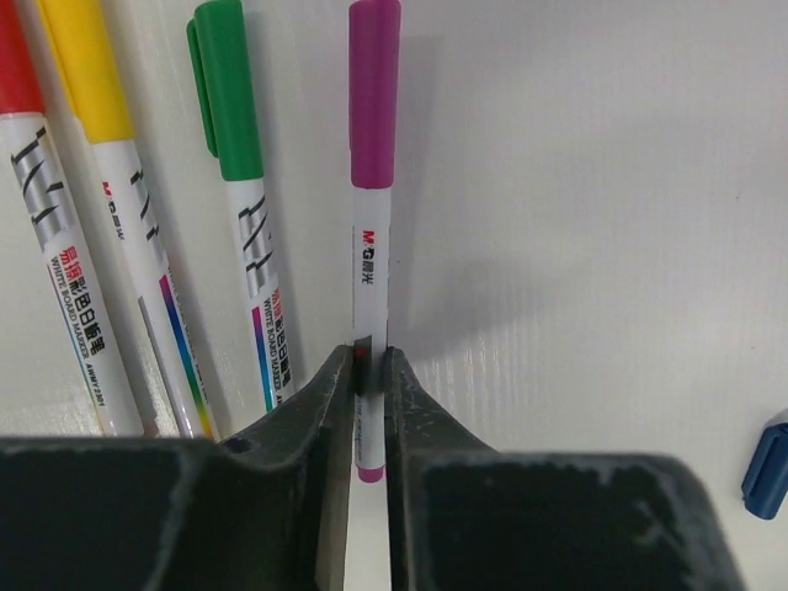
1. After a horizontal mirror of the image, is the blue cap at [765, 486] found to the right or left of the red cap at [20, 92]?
left
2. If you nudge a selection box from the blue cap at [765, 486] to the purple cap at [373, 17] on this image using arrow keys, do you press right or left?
left
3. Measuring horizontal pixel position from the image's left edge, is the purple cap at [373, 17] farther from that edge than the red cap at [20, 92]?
yes
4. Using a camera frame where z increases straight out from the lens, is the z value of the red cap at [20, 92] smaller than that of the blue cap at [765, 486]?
yes
